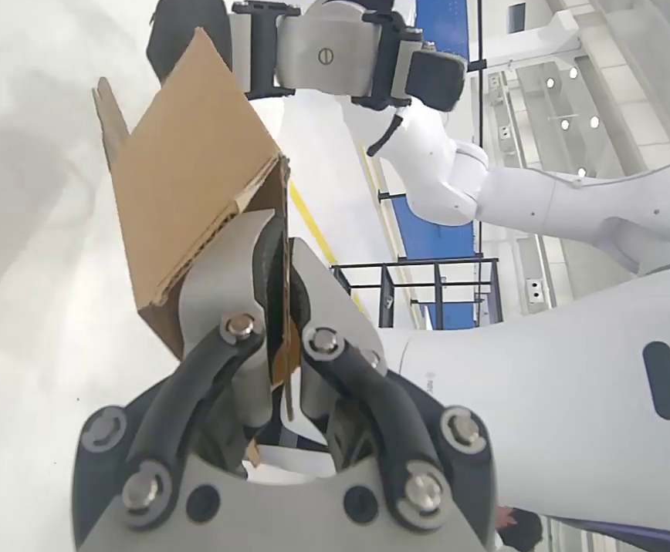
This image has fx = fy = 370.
**Guess how far the point at column 620, row 114 is from the lens. Give it in centimetres. Number only.**
427.2

**Guess how far the point at column 106, row 190 is from the lens. Give it in centimetres. Number only.**
29.0

**Guess how far the point at column 2, row 415 is from the lens. Give it in centimetres. Number only.**
21.4

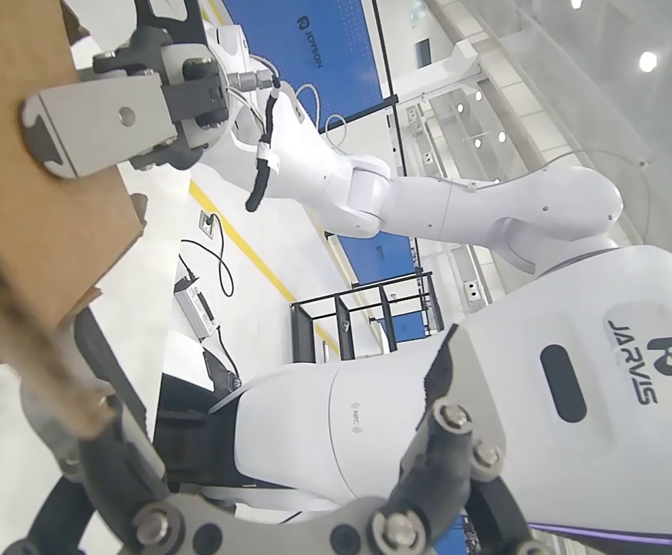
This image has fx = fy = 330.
**Guess how far the point at column 516, row 43 is from the lens. Give it in centimetres. Number only.**
474.3

**Guess how far the point at column 14, row 386 is from the lens. Give it in centimetres. Number only.**
22.5

**Guess how far the point at column 457, row 30 is from the lens. Give it in centimetres. Number only.**
490.0

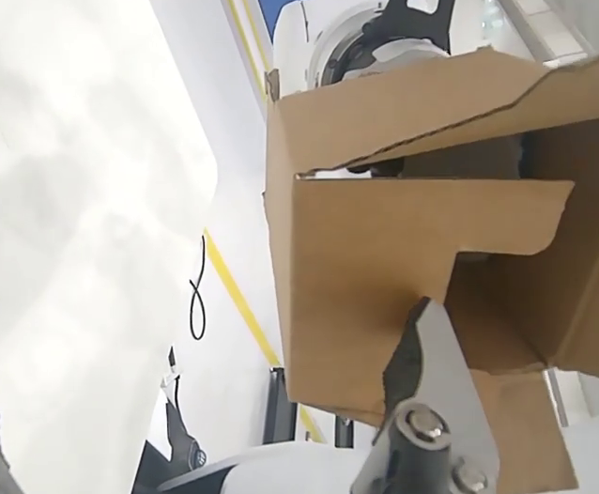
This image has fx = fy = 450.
**Guess how far the point at column 312, row 347 is from the lens. Give it in centimetres. Number only.**
13.9

**Guess how far the point at column 465, row 110 is from the lens. Give it in centimetres. Number only.**
11.3

**Guess how far the point at column 115, row 231 is from the lens. Give it in centimetres. Number only.**
42.9

